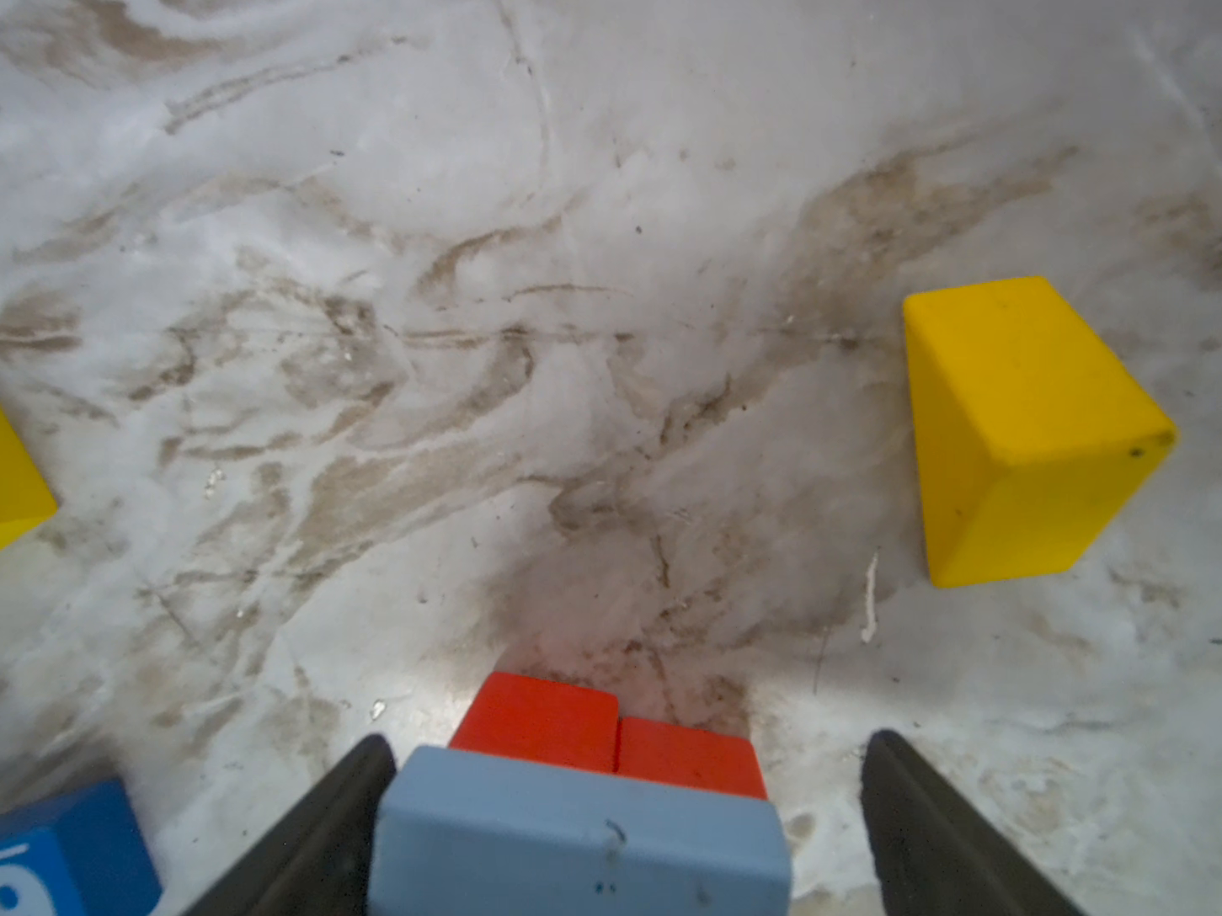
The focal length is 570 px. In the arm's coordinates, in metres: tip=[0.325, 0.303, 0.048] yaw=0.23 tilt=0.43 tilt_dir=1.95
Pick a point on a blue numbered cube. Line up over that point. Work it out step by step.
Blue numbered cube: pixel (45, 881)
Spot straight below the gripper: (625, 764)
Error right in the picture: about -0.121 m
Error up in the picture: about -0.034 m
Picture right, in the arm's axes = (cos(yaw), sin(yaw)) = (cos(0.23), sin(0.23)) = (0.974, 0.228)
Picture up, in the arm's axes = (-sin(yaw), cos(yaw)) = (-0.228, 0.974)
Move = error right * picture right + error up * picture up = -0.121 * (0.974, 0.228) + (-0.034) * (-0.228, 0.974) = (-0.110, -0.061) m
New position = tip + move = (0.325, 0.303) + (-0.110, -0.061) = (0.215, 0.242) m
Length of the move = sqrt((-0.110)^2 + (-0.061)^2) = 0.126 m
Lined up before moving (within 0.02 m)? 0.126 >= 0.02, so no
